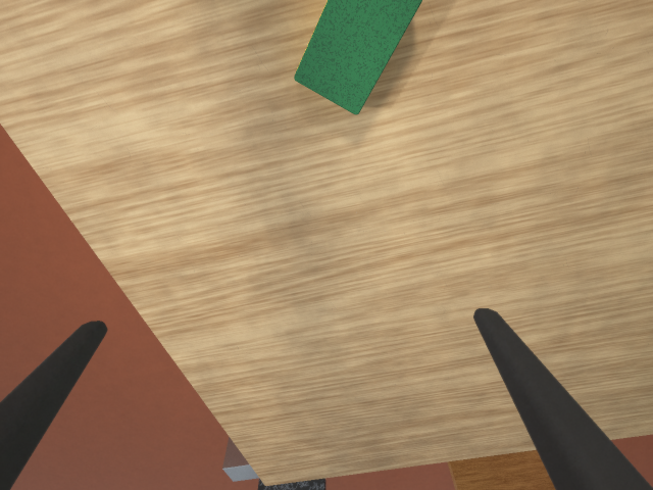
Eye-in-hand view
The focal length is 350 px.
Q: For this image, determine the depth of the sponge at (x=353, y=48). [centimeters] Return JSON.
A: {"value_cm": 27.7}
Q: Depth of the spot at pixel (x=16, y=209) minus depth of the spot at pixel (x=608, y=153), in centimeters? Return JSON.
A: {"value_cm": 105.1}
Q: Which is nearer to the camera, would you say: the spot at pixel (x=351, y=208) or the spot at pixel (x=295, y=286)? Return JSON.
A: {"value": "spot at pixel (x=351, y=208)"}
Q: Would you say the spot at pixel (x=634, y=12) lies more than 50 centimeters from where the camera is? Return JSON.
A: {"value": false}
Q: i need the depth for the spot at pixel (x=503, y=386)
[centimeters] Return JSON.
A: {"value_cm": 59.0}
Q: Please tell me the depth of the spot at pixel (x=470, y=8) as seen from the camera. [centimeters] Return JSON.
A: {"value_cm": 29.5}
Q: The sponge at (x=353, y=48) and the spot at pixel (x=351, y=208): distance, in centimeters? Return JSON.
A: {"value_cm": 16.6}
